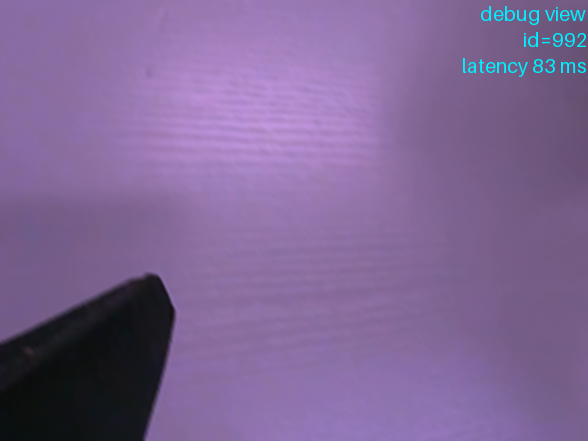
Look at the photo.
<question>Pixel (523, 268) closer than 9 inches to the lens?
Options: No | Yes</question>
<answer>No</answer>
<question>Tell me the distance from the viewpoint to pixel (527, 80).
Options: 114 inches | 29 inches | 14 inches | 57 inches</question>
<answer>14 inches</answer>
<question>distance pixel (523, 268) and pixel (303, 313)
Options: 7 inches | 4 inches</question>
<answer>4 inches</answer>
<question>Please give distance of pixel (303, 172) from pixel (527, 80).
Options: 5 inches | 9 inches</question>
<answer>5 inches</answer>
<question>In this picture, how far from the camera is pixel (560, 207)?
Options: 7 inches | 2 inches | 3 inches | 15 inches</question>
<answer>15 inches</answer>
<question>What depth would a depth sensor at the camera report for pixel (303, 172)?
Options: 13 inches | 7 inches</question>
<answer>13 inches</answer>
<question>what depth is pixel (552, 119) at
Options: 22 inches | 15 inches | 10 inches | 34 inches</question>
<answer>15 inches</answer>
